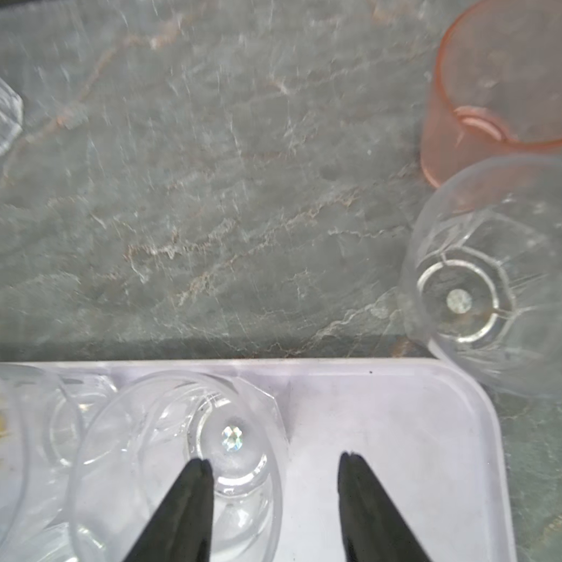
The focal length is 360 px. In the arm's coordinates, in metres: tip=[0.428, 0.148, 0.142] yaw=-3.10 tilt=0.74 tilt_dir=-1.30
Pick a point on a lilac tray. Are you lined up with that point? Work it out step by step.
Lilac tray: at (412, 421)
Where the gripper would land if lowered vertically: (312, 411)
Offset right in the picture ≈ 0.056 m
Offset up in the picture ≈ -0.004 m
Picture right, in the arm's axes = (cos(yaw), sin(yaw)) = (cos(-3.10), sin(-3.10)) = (-0.999, -0.042)
Picture up, in the arm's axes = (-sin(yaw), cos(yaw)) = (0.042, -0.999)
Move = offset right × picture right + offset up × picture up = 0.056 × (-0.999, -0.042) + (-0.004) × (0.042, -0.999) = (-0.056, 0.002) m
Goal = tip + move = (0.428, 0.148) + (-0.056, 0.002) = (0.372, 0.150) m
Distance to move = √((-0.056)² + 0.002²) = 0.056 m
Lined up (within 0.02 m)? 0.056 ≥ 0.02, so no
